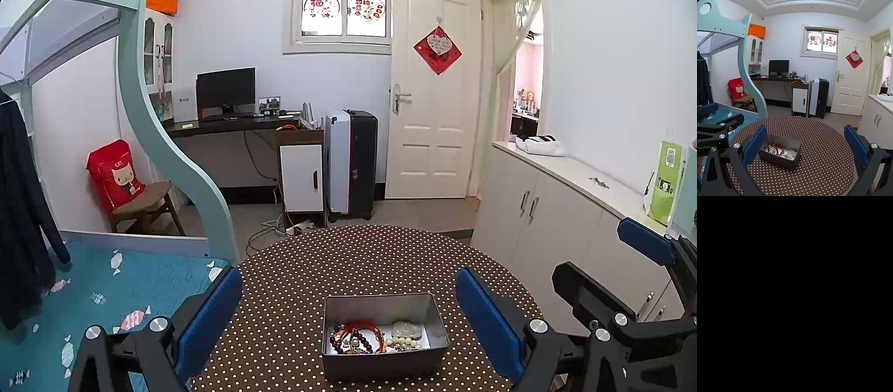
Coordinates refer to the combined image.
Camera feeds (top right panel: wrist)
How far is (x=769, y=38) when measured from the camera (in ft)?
6.751

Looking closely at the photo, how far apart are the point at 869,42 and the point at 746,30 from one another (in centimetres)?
239.4

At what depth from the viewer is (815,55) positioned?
6.656ft

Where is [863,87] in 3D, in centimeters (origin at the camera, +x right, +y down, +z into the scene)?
(156.8, -25.2, 179.8)

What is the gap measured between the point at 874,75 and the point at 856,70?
511 mm

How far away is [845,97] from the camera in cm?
200.1

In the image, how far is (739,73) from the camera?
5.977 feet

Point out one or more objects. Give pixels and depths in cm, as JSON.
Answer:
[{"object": "box", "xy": [780, 159], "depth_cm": 25.1}, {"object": "jewelry", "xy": [777, 151], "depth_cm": 33.7}]

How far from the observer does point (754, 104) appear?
1.907 meters

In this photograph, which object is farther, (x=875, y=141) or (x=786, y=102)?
(x=786, y=102)

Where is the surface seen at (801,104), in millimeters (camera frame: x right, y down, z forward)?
(116, 108, 1762)

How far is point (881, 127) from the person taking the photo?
648 mm

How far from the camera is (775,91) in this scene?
2495 mm

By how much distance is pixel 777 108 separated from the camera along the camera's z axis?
94.53 inches

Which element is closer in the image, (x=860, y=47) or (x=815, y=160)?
(x=815, y=160)

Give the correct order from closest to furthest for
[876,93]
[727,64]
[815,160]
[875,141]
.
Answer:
[815,160]
[875,141]
[727,64]
[876,93]

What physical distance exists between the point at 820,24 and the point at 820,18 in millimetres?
190

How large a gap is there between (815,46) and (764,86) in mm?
1683
